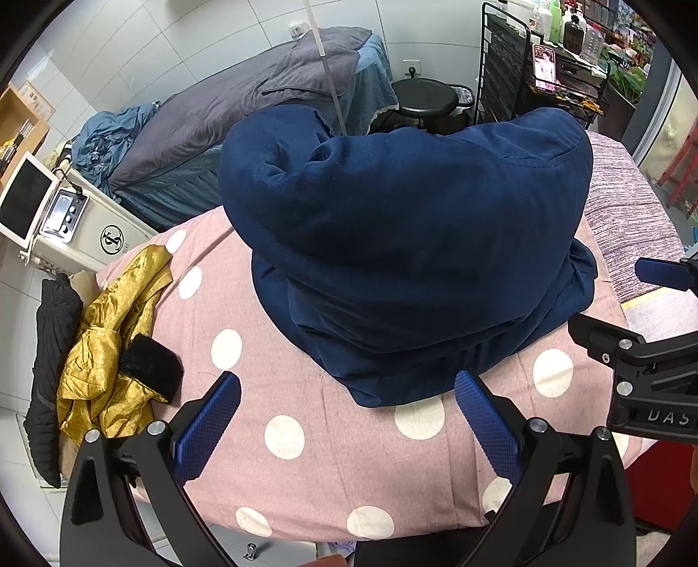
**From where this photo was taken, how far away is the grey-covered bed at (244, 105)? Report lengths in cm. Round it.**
72 cm.

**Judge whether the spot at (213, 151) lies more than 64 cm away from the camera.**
Yes.

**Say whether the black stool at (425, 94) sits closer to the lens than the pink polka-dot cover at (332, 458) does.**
No.

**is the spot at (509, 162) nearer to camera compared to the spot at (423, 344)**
Yes.

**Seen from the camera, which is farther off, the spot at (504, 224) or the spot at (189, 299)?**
The spot at (189, 299).

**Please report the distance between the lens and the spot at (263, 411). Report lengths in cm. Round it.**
36 cm.

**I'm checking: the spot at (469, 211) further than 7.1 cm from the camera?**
Yes.

